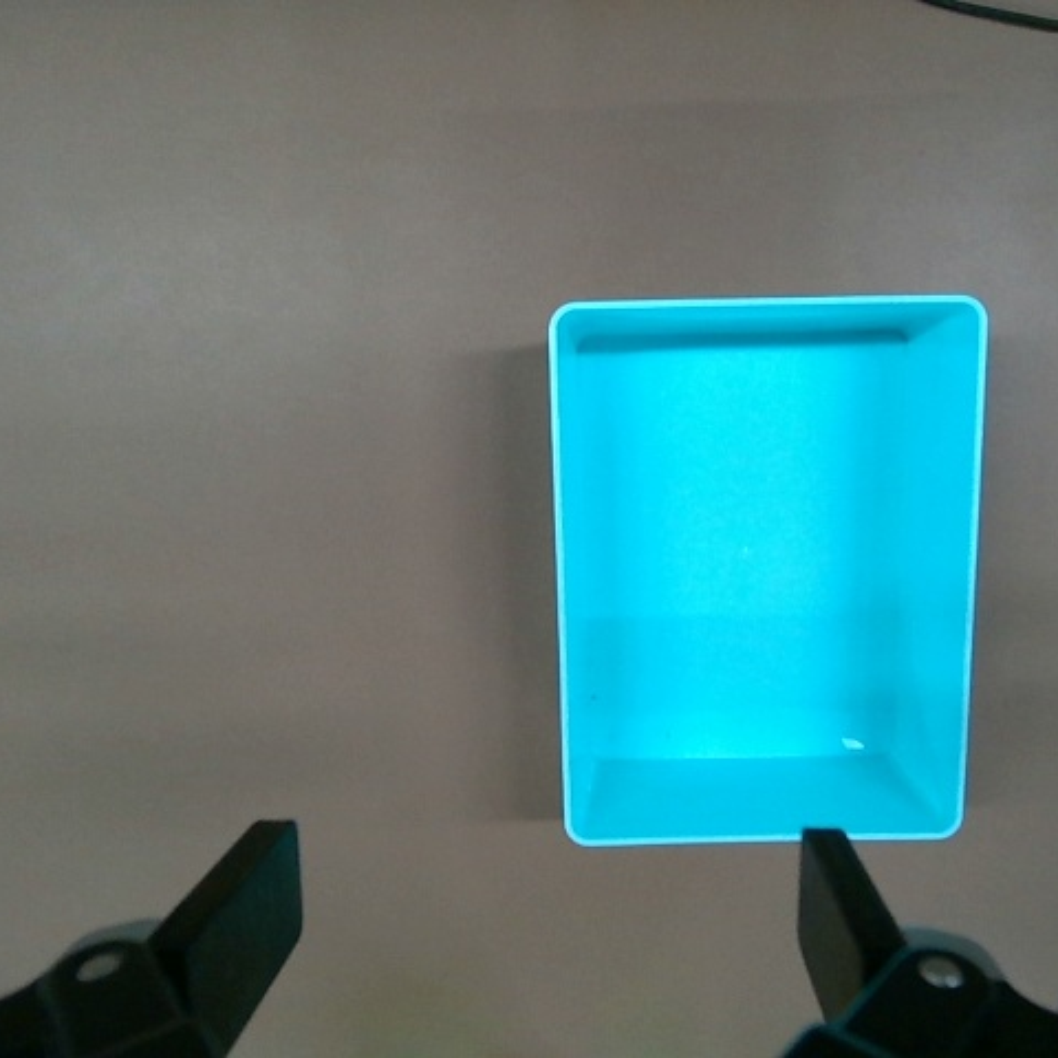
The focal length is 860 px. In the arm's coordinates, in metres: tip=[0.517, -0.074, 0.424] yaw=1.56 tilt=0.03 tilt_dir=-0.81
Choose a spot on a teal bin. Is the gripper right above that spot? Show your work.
Teal bin: pixel (768, 457)
Where the gripper would land: (604, 537)
Offset right in the image ≈ 0.109 m
Offset up in the image ≈ 0.052 m
Image right, in the arm's axes = (cos(yaw), sin(yaw)) = (cos(1.56), sin(1.56)) = (0.011, 1.000)
Image up, in the arm's axes = (-sin(yaw), cos(yaw)) = (-1.000, 0.011)
Move = offset right · image right + offset up · image up = 0.109 · (0.011, 1.000) + 0.052 · (-1.000, 0.011) = (-0.051, 0.110) m
New position = tip + move = (0.517, -0.074) + (-0.051, 0.110) = (0.466, 0.036) m
Distance to move = √((-0.051)² + 0.110²) = 0.121 m
Lined up (within 0.02 m)? 0.121 ≥ 0.02, so no
